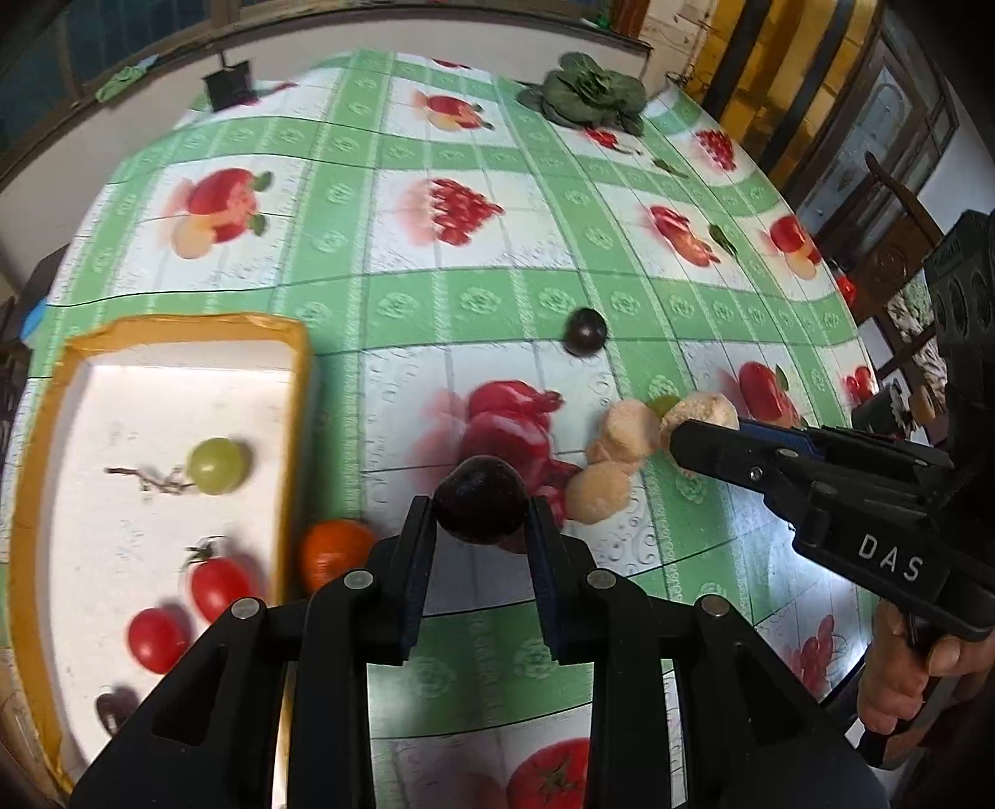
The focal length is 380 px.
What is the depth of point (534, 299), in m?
0.231
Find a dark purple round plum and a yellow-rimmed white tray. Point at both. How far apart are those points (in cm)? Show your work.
Dark purple round plum: pixel (479, 499), depth ≈ 11.3 cm
Yellow-rimmed white tray: pixel (298, 398), depth ≈ 14.1 cm
Offset in the image plane ≈ 7.8 cm
Depth offset = 14.1 - 11.3 = 2.8 cm
Distance = √(offset in the image plane² + depth offset²) = √(7.8² + 2.8²) = 8.3 cm
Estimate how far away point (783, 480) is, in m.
0.085
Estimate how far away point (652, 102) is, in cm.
44.5
